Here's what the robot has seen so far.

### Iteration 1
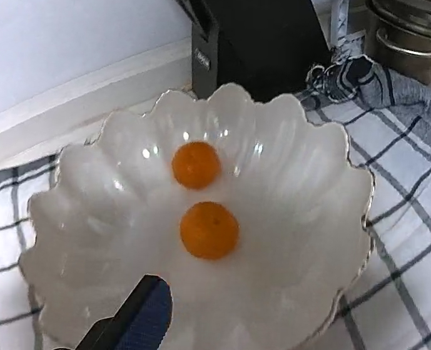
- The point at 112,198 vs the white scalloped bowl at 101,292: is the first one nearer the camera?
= No
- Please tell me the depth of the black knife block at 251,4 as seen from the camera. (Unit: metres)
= 0.367

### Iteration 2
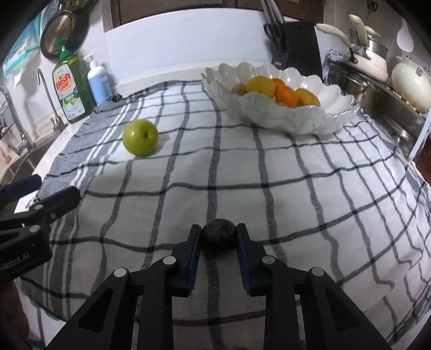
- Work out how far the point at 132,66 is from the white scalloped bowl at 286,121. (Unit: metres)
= 0.494
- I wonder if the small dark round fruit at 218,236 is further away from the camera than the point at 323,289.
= Yes
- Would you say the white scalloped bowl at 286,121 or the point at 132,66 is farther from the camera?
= point at 132,66
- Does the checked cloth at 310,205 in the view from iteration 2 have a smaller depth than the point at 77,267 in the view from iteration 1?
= Yes
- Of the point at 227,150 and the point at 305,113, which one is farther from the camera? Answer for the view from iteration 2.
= point at 227,150
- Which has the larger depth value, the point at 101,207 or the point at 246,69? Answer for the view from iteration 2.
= point at 246,69
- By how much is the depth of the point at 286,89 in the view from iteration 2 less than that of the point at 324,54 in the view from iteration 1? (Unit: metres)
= 0.201
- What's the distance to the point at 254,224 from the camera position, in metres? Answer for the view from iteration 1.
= 0.335
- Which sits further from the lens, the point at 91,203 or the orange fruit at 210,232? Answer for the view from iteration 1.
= point at 91,203
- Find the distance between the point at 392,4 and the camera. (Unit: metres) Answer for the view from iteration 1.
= 0.377
